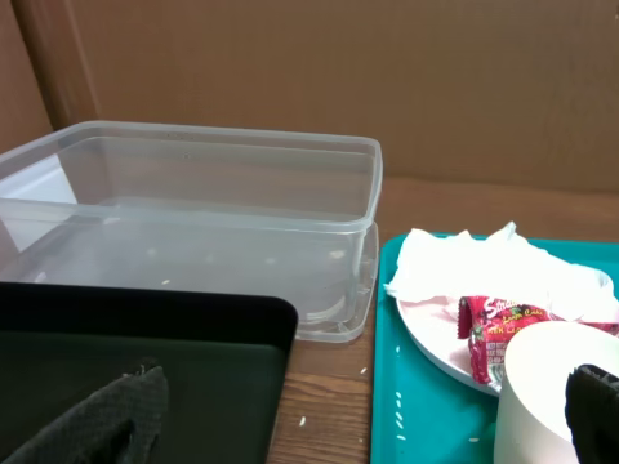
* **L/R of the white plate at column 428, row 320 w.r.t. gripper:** right
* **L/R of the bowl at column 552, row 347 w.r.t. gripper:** right
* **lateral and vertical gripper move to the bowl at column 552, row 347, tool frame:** 9.4 centimetres right, 7.5 centimetres down
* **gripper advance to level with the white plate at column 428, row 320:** 20.2 centimetres
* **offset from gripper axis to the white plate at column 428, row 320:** 4.7 centimetres right, 14.0 centimetres down
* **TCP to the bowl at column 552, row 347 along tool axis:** 9.6 centimetres
